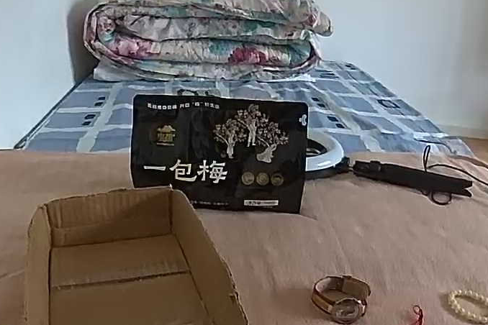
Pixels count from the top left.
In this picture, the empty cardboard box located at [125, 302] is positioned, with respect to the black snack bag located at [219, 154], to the left.
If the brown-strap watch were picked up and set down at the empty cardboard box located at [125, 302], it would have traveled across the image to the left.
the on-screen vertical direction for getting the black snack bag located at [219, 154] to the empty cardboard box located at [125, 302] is down
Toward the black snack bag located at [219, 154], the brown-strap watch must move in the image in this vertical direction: up.
